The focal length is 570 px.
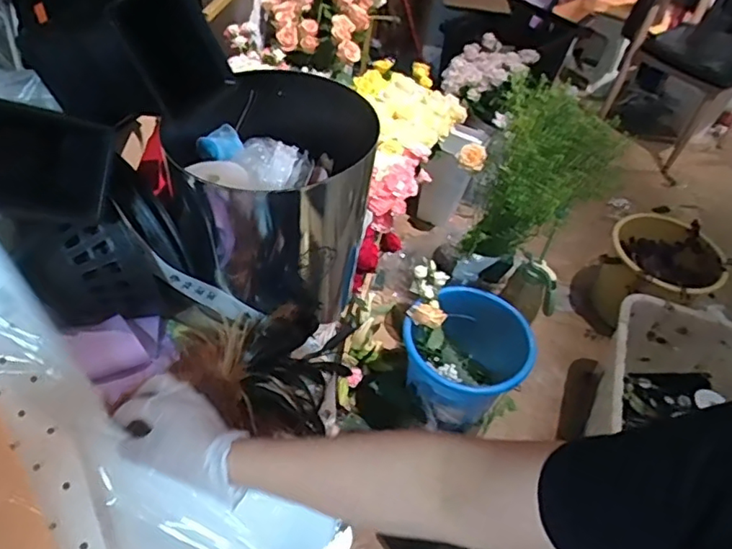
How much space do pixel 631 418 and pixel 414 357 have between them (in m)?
0.778

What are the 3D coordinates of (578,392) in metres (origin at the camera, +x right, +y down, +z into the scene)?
(0.652, 0.364, 1.829)

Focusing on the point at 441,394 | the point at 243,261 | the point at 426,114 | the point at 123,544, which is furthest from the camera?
the point at 426,114

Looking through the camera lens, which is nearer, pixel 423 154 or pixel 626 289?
pixel 423 154

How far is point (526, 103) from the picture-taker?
156.2cm

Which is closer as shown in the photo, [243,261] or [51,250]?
[51,250]

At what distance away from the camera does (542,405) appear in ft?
5.757

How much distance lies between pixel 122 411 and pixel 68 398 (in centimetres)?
7.6

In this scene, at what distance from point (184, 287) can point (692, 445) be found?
1.710 feet

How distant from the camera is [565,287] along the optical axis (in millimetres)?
2173

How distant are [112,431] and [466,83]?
1978 mm

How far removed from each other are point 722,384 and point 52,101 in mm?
1857

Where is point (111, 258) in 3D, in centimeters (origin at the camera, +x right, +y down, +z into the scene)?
(-27.4, -1.8, 59.6)

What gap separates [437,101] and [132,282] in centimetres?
130.8

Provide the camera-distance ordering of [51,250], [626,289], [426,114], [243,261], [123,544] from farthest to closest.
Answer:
[626,289], [426,114], [243,261], [51,250], [123,544]

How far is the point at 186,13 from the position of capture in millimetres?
593

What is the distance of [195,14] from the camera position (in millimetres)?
599

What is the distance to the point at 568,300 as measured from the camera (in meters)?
2.139

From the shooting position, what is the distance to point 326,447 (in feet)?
1.473

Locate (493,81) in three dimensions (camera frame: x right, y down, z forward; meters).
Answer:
(0.488, -0.745, 2.258)

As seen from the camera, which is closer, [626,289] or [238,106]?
[238,106]

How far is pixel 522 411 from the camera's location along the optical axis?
1702mm

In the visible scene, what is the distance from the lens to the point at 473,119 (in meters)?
2.227
